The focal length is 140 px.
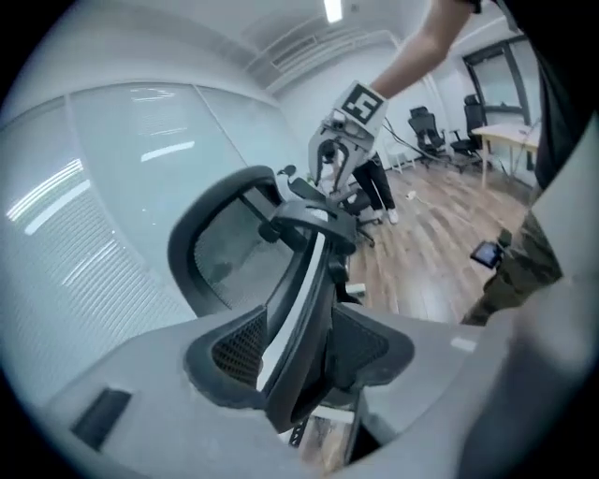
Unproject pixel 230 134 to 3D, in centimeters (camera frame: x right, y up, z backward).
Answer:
(-63.3, 94.1, -103.6)

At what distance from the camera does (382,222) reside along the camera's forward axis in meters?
1.686

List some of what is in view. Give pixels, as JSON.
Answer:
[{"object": "chair", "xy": [304, 281]}]

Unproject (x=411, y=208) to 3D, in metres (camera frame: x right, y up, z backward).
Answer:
(1.493, 0.398, -1.597)

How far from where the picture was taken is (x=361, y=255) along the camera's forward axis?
147.0cm

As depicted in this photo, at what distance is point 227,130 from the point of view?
1.009 meters

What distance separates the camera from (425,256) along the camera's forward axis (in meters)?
1.048

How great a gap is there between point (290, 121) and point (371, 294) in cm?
329.1

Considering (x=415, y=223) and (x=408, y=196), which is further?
(x=408, y=196)

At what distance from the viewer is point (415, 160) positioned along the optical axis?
241.5 cm

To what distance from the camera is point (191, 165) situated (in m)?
0.708

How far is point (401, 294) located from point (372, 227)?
97.5cm

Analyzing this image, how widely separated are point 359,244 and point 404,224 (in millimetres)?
604

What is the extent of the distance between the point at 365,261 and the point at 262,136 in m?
1.885

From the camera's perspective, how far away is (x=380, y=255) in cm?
134.2

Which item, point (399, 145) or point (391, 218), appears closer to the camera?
point (391, 218)

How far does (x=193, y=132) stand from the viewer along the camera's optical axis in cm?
72.0

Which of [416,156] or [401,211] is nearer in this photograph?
[401,211]
